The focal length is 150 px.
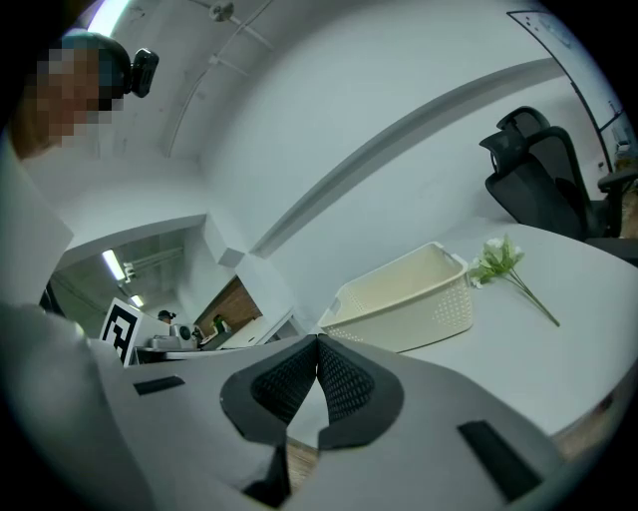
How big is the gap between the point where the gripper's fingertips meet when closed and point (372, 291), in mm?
475

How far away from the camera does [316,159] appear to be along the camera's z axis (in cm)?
99.1

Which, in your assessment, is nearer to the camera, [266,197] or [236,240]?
[266,197]

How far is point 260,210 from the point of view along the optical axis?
4.428 feet

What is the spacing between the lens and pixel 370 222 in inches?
43.47

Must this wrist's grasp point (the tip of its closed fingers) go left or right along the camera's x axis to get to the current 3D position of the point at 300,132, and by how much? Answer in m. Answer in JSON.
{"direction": "left", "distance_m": 0.135}

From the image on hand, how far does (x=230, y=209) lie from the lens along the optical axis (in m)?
1.532

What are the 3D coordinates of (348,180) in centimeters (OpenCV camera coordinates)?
(22.9, -60.7, 107.7)

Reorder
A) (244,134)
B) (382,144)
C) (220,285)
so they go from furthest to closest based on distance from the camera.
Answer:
(220,285)
(244,134)
(382,144)

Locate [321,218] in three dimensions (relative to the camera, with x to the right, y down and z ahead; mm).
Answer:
(23, -348, 1267)

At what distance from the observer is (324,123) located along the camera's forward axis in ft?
2.876

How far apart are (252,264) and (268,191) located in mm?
799

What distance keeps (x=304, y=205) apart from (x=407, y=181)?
843 mm

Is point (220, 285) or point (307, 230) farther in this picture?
point (220, 285)

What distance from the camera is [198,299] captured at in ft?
10.154

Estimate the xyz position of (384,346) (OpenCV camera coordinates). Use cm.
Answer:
(15.3, 20.7, 30.8)

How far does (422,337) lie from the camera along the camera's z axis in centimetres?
26.3

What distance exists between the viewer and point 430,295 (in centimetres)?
22.9

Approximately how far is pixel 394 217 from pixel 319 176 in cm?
62.3

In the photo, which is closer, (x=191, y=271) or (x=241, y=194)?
(x=241, y=194)

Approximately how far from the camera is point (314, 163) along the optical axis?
1.006 meters

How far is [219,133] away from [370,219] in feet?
6.485

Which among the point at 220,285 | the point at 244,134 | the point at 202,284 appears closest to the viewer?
the point at 244,134

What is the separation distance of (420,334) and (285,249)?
141.7 cm

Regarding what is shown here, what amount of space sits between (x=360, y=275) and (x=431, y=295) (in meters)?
1.048

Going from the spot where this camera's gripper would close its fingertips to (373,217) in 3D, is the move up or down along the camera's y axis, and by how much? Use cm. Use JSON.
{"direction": "up", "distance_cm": 36.7}

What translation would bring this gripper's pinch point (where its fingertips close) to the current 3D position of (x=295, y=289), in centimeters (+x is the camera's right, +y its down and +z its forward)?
(-25.2, 29.7, 154.5)
